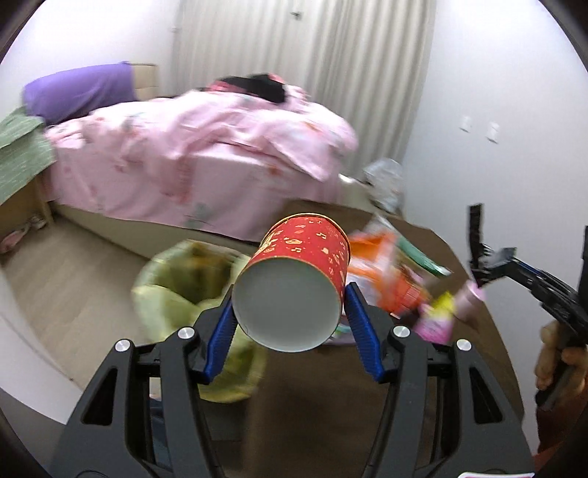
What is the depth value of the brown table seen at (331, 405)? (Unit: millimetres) 196 millimetres
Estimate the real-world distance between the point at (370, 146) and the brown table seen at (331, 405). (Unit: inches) 90.7 inches
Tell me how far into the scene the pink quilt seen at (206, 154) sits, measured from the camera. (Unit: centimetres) 57.8 centimetres
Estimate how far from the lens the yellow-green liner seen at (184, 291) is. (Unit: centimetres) 38.5 centimetres
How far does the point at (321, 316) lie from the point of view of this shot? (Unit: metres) 0.091 metres
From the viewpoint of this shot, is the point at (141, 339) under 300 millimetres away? Nope
